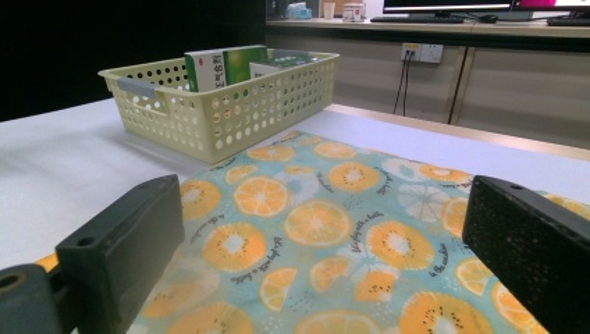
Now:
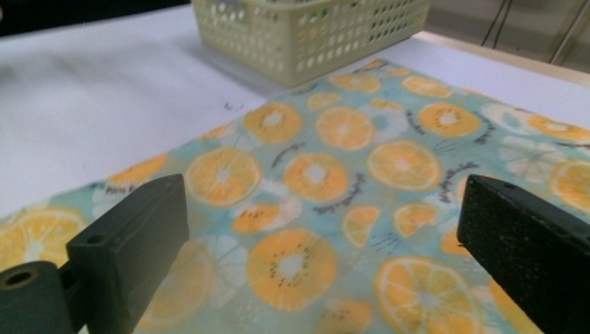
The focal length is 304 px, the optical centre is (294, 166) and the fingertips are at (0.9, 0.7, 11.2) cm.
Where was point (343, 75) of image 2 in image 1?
[260, 148]
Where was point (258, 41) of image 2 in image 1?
[177, 125]
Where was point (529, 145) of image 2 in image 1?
[420, 190]
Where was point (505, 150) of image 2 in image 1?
[403, 197]
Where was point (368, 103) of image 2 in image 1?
[282, 170]
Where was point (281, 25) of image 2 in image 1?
[197, 109]
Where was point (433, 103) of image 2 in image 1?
[340, 164]
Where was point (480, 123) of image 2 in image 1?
[380, 176]
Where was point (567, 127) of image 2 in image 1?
[449, 171]
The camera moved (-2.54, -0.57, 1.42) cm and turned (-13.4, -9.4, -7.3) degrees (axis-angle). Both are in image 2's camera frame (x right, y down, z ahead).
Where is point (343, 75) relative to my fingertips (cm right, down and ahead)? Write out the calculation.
Same point in image 1: (260, 148)
Lens distortion: small
Corrected for the turn = (260, 148) rotated by (13.4, 9.4, 7.3) degrees = (317, 73)
Shift in x = 317 - 343 = -26 px
Pixels from centre = 317 - 294 = 23 px
Depth = (focal length × move right - pixels from centre × move ahead) / shift = (304 × (-2.54) - 23 × 1.42) / (-26) = (-772.16 - 32.66) / (-26) = -804.82 / (-26) = 31.0 cm
Right of the camera = (x - centre x) × depth / focal length = (343 - 294) × 31.0 / 304 = 5.0 cm
Down from the camera = (y - centre y) × depth / focal length = (75 - 166) × 31.0 / 304 = -9.3 cm
Offset = (right, down, depth) - fingertips = (5.0, -9.3, 31.0) - (0.9, 0.7, 11.2) = (4.1, -10.0, 19.8) cm
Between the fingers? no
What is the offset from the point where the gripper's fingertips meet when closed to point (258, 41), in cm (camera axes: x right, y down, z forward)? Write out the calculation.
Same point in image 1: (177, 125)
Lens distortion: small
Corrected for the turn = (177, 125) rotated by (13.4, 9.4, 7.3) degrees = (236, 41)
Shift in x = 236 - 258 = -22 px
Pixels from centre = 236 - 294 = -58 px
Depth = (focal length × move right - pixels from centre × move ahead) / shift = (304 × (-2.54) - (-58) × 1.42) / (-22) = (-772.16 - (-82.36)) / (-22) = -689.8 / (-22) = 31.4 cm
Right of the camera ≈ -3.8 cm
Down from the camera ≈ -13.1 cm
Offset = (right, down, depth) - fingertips = (-3.8, -13.1, 31.4) - (0.9, 0.7, 11.2) = (-4.7, -13.8, 20.2) cm
Between the fingers? no
